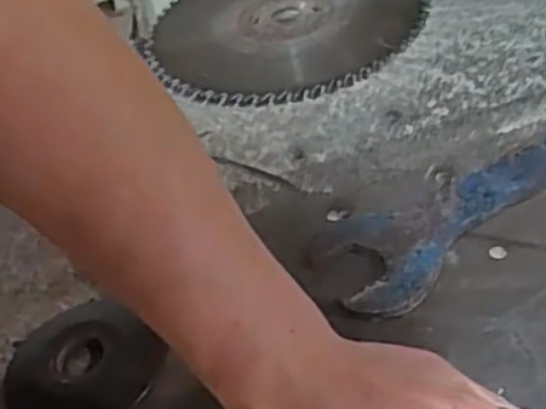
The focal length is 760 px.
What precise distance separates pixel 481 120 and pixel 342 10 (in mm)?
236

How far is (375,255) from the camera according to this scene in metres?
0.519

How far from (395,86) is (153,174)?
1.446ft

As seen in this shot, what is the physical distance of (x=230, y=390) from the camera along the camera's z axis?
29.7 cm

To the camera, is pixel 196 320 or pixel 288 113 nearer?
pixel 196 320

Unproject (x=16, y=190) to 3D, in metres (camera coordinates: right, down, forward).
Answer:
(-0.096, -0.005, 0.286)

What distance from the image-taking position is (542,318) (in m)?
0.473

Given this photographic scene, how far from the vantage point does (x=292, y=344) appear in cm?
30.3

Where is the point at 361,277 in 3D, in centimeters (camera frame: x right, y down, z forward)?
(5.9, 4.9, 50.5)

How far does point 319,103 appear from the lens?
0.678 m

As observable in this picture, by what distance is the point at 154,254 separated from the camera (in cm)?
28.5

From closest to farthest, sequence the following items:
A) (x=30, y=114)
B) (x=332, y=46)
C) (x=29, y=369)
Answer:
(x=30, y=114), (x=29, y=369), (x=332, y=46)

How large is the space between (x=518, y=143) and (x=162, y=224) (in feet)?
1.308

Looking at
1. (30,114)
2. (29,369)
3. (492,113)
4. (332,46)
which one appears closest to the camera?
(30,114)

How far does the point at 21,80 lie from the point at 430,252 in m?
0.321

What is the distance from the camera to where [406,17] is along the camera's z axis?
781mm

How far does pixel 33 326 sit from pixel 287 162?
232 mm

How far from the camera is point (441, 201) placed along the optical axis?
550mm

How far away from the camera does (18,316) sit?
1.757 ft

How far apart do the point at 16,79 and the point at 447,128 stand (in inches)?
17.17

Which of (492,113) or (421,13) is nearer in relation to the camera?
(492,113)

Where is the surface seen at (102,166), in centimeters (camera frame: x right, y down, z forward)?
(-6.2, -1.4, 27.7)

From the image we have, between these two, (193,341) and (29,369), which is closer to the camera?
(193,341)
